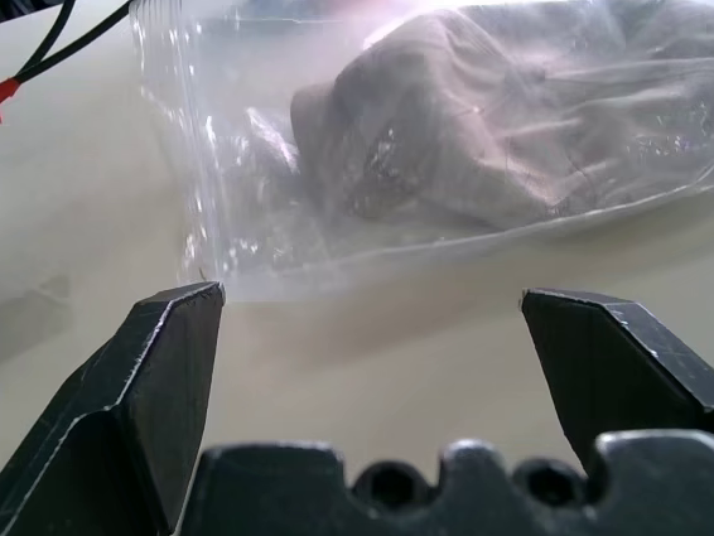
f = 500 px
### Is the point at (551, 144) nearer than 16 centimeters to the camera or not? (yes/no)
No.

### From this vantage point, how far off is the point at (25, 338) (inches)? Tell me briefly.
The camera sees the point at (25, 338) at a depth of 9.0 inches.

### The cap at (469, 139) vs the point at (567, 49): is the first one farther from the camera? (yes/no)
No.

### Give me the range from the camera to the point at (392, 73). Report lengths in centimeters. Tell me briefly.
In this image, the depth of the point at (392, 73) is roughly 22.6 centimeters.

